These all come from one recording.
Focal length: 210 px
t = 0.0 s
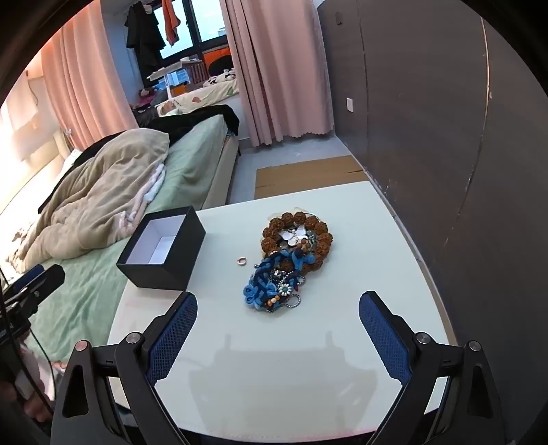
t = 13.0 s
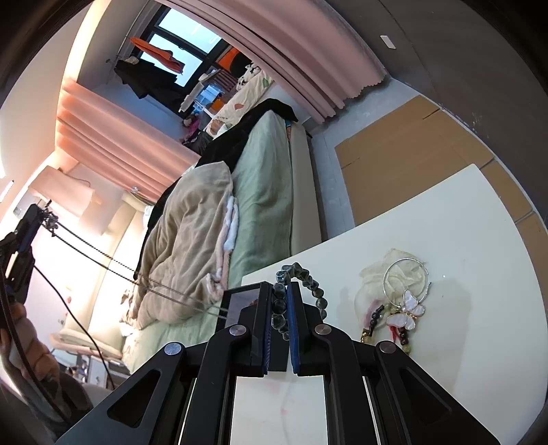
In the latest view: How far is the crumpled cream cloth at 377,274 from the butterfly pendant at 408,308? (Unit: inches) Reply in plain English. A straight line from the crumpled cream cloth at 377,274 to the butterfly pendant at 408,308 would be 2.1 inches long.
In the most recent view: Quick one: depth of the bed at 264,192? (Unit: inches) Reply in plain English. By my estimate, the bed at 264,192 is 25.3 inches from the camera.
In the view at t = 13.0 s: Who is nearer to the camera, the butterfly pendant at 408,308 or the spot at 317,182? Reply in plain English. In the comparison between the butterfly pendant at 408,308 and the spot at 317,182, the closer to the camera is the butterfly pendant at 408,308.
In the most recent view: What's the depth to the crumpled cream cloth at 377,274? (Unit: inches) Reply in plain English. From the lens, the crumpled cream cloth at 377,274 is about 8.1 inches away.
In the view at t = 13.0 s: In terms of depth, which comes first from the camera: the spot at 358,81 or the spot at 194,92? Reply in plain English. The nearer to the camera, of the spot at 358,81 and the spot at 194,92, is the spot at 358,81.
